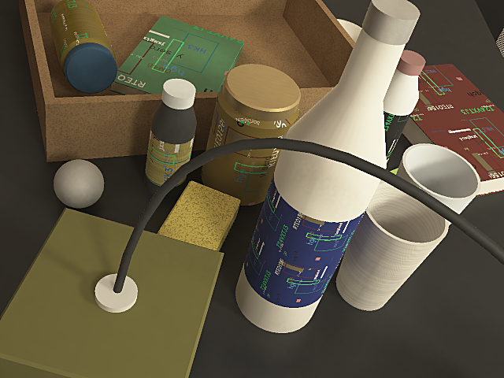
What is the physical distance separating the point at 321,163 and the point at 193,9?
55.8 cm

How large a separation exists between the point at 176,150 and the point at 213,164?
0.047m

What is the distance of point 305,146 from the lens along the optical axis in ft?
1.029

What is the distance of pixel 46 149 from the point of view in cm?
61.7

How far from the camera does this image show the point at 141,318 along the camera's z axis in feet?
1.303

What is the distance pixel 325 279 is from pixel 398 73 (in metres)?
0.271

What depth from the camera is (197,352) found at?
505mm

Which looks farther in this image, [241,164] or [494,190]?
[494,190]

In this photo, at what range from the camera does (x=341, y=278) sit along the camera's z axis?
1.881 ft

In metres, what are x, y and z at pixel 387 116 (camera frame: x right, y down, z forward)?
(0.151, -0.080, 0.670)

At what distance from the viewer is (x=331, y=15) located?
2.723ft

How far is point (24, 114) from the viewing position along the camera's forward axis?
666 millimetres

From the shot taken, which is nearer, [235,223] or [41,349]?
[41,349]

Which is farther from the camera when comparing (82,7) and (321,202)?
(82,7)

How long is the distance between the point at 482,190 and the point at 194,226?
0.380 metres

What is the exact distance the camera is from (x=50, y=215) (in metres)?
0.574

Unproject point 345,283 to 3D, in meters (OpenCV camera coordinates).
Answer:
(0.088, 0.089, 0.567)
